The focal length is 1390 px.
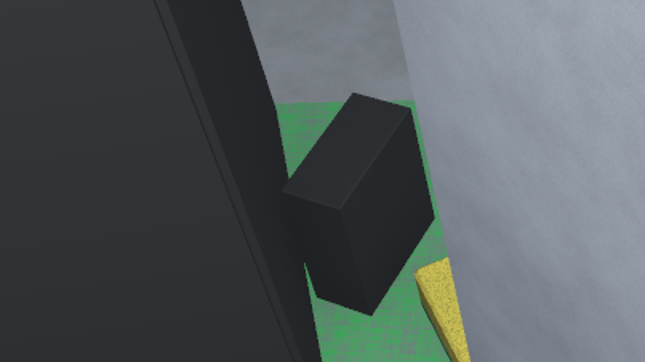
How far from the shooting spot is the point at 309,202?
67.6 centimetres

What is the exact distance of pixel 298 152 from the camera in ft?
2.699

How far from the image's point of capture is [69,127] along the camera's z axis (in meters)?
0.491

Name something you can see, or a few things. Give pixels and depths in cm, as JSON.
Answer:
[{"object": "box", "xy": [360, 202], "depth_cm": 68.4}]

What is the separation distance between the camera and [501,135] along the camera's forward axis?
388mm

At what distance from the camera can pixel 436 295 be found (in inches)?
27.34
